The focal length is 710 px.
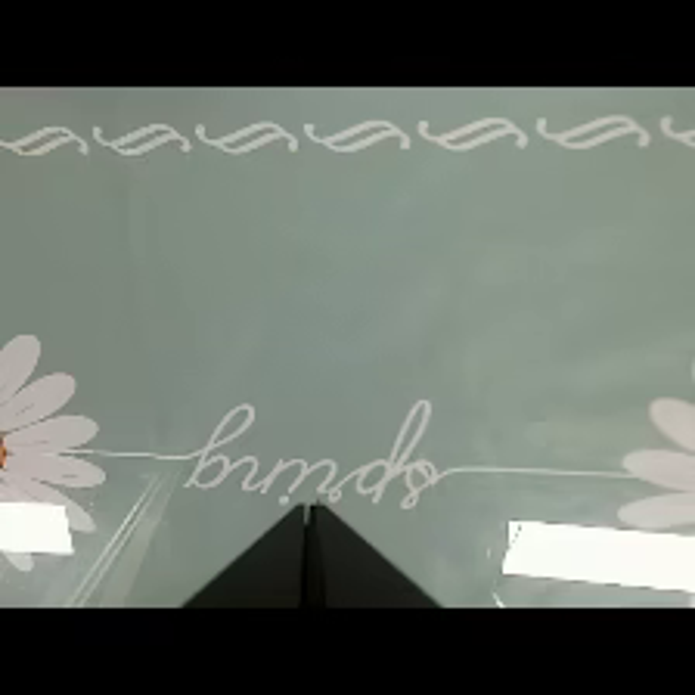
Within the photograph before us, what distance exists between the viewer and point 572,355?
0.25m

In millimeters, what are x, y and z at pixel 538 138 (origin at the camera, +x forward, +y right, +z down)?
(224, 74, -78)

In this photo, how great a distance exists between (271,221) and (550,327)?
10.4cm

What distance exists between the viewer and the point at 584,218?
0.759ft

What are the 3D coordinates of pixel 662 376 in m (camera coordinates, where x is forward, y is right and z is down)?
(0.249, 0.126, -0.003)

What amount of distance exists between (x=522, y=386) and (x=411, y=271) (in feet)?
0.19

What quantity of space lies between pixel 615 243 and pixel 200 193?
0.14 m

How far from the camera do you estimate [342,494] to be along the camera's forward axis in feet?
0.94

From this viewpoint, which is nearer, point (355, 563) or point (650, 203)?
point (355, 563)

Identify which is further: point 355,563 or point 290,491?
point 290,491

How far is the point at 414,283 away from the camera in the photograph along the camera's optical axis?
9.75 inches

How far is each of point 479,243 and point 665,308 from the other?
0.217ft

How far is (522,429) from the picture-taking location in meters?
0.26

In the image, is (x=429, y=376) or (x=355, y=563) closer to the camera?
(x=355, y=563)

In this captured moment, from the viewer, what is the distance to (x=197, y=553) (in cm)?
30.7

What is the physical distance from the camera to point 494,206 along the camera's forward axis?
23.4cm

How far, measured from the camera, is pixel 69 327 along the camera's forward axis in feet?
0.89

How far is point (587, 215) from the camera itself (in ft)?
0.76

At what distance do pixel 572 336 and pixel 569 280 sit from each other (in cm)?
2.0

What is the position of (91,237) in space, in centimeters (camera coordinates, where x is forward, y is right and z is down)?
(25.6, -7.6, -5.4)

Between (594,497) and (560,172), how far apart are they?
123mm
